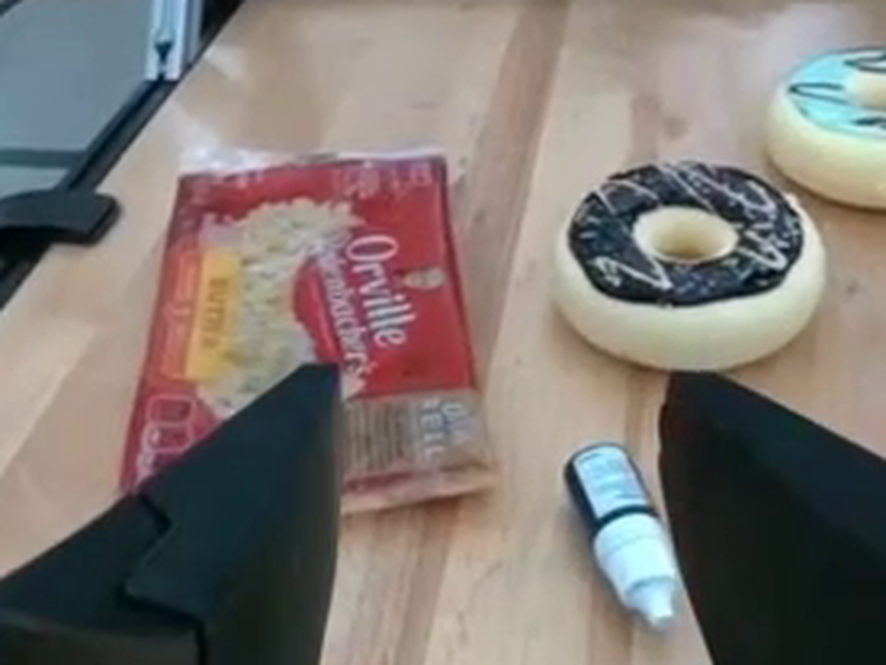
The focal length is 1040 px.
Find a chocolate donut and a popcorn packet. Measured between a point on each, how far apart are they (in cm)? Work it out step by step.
Chocolate donut: pixel (688, 261), depth ≈ 30.9 cm
Popcorn packet: pixel (300, 316), depth ≈ 33.5 cm
Difference in the image plane ≈ 11.9 cm
Depth difference = 33.5 − 30.9 = 2.6 cm
Straight-line distance = √(difference in the image plane² + depth difference²) = √(11.9² + 2.6²) = 12.2 cm
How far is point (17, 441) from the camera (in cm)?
32.6
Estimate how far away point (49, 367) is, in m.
0.354
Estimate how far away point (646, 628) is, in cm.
24.6
